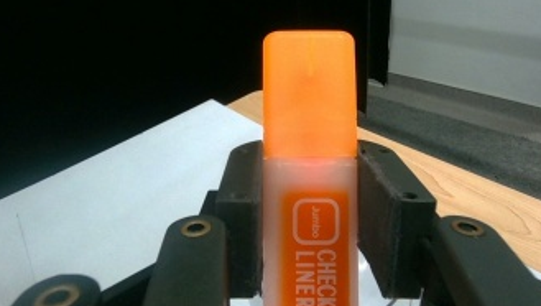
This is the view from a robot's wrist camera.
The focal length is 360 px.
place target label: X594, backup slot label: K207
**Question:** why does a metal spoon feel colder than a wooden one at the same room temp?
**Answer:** Metal conducts heat away from your hand faster than wood does.

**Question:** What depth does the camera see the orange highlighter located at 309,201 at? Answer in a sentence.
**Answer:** I'd estimate 0.081 metres.

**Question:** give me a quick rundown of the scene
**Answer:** A black gripper is holding an orange highlighter upright between its jaws. Behind it there's a white sheet on a light wood surface, with a dark area at the upper left and a grey floor and pale wall at the upper right.

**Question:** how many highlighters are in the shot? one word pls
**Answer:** One

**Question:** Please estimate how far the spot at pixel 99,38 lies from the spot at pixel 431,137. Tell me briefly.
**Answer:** Around 1.223 metres.

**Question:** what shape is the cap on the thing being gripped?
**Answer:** It's roughly rectangular with rounded top corners.

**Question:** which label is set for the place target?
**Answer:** The place target label is X594.

